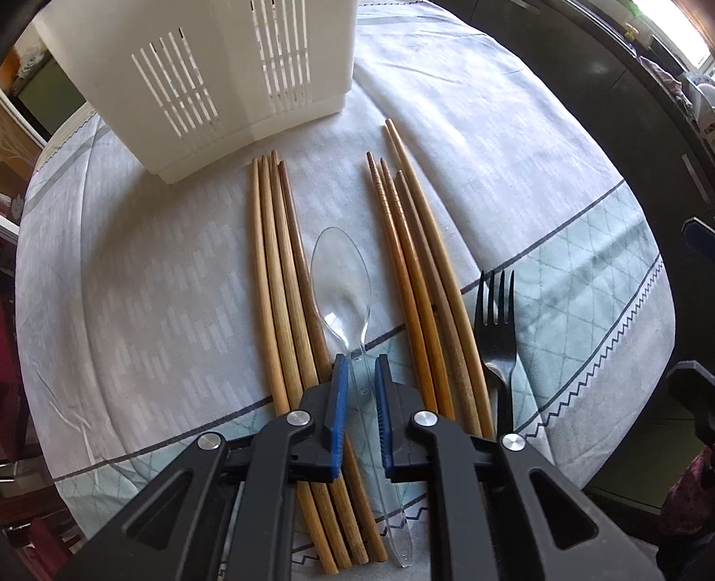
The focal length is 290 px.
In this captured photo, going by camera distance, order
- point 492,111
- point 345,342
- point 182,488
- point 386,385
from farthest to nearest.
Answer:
point 492,111 > point 345,342 > point 386,385 > point 182,488

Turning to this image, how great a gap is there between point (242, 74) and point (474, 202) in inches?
5.73

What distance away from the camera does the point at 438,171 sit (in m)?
0.156

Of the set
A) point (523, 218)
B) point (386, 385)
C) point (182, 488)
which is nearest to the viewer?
point (182, 488)

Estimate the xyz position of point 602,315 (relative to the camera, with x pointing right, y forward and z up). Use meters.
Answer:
(0.170, 0.143, -0.016)

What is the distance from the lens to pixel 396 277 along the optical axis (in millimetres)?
141

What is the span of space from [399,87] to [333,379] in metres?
0.202

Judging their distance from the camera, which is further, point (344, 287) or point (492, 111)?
point (492, 111)

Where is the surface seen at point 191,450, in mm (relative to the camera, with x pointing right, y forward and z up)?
(-45, 59, -43)

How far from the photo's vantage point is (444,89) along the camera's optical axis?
0.583 ft

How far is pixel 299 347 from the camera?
0.129 meters

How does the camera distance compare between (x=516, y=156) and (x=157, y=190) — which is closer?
(x=157, y=190)

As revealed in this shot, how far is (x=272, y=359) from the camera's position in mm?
125

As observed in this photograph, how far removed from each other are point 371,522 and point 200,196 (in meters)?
0.204

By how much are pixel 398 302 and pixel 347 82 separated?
13.4cm

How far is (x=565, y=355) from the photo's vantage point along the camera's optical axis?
0.444 feet

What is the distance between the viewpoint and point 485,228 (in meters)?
0.149

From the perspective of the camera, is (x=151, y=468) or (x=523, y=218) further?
(x=523, y=218)

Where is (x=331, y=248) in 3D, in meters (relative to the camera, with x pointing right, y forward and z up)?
(-0.013, 0.142, 0.021)

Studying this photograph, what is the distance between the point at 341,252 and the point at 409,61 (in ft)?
0.631

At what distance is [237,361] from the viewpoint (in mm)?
127

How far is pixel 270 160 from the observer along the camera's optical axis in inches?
6.01

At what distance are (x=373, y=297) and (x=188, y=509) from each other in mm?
116
